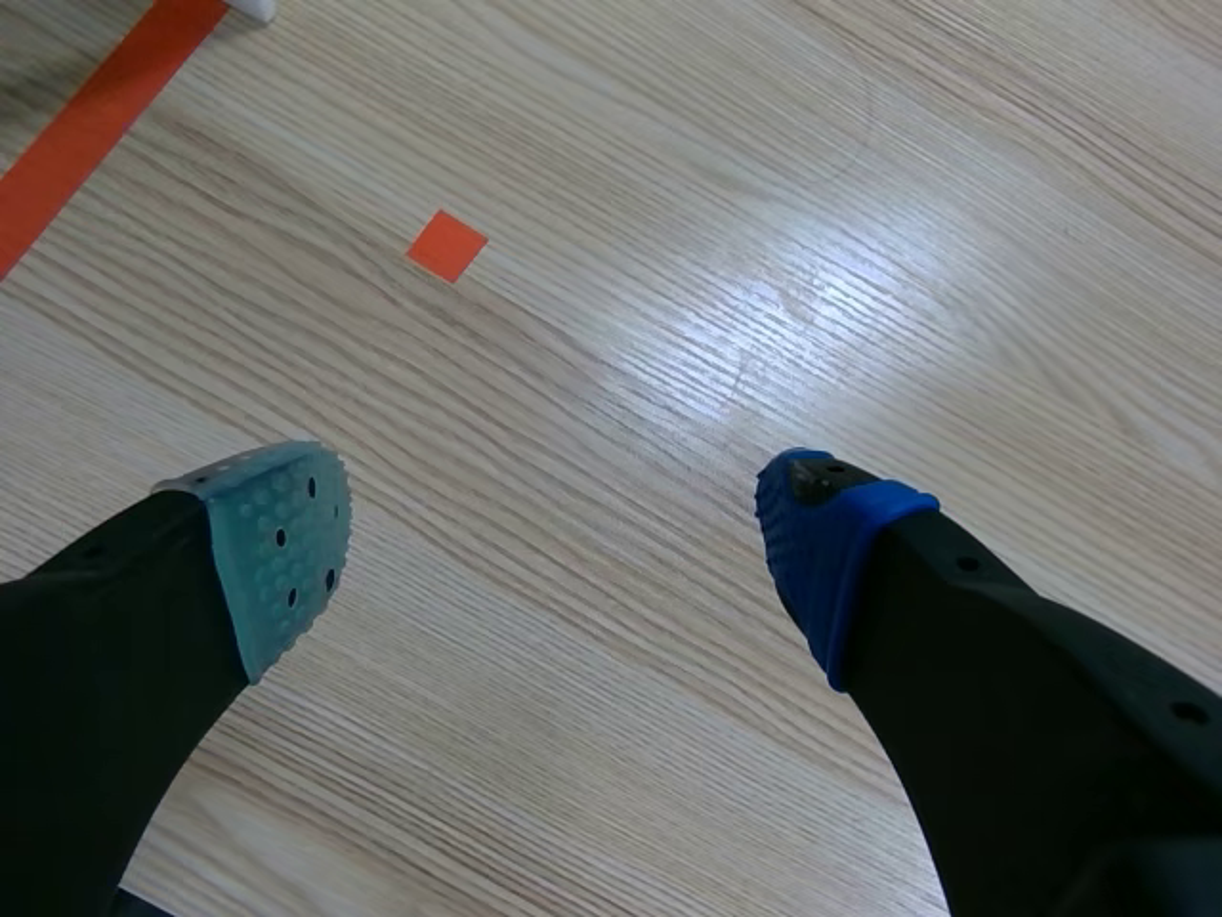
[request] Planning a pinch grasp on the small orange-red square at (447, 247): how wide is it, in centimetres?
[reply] My estimate is 2.0 cm.
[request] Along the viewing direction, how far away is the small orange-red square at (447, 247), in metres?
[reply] It's 0.254 m away.
